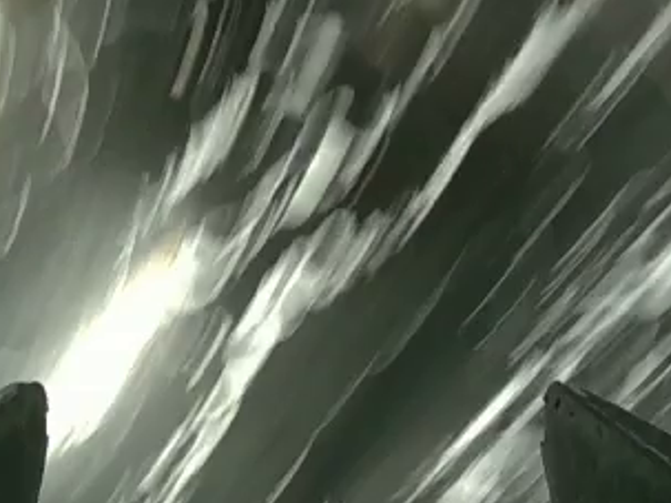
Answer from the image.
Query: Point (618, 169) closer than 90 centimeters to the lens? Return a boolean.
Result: True
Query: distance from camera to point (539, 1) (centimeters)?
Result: Approximately 37.9 centimeters.
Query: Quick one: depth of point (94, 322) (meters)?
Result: Approximately 0.388 meters.
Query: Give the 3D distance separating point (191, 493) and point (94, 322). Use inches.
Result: Approximately 3.8 inches.
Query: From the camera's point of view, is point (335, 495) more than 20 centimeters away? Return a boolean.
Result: True
